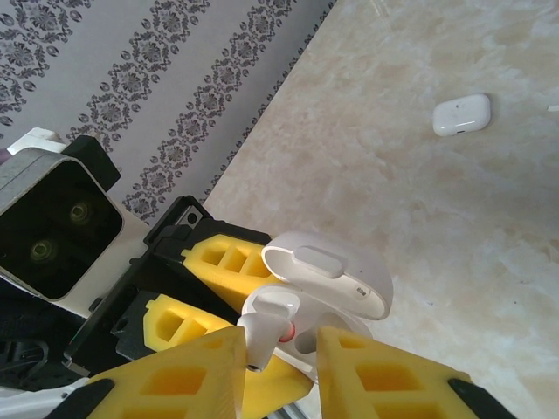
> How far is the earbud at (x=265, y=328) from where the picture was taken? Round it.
0.10m
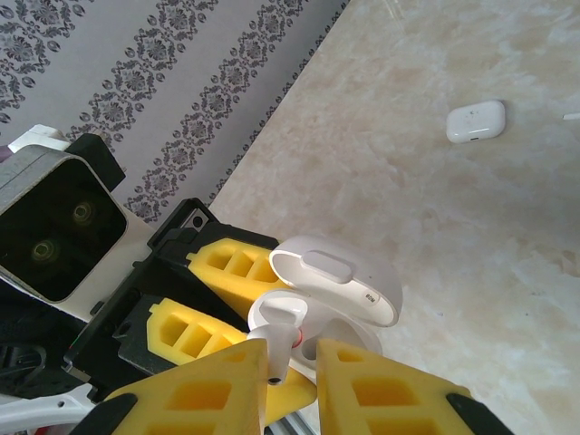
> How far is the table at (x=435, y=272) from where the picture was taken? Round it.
0.37m
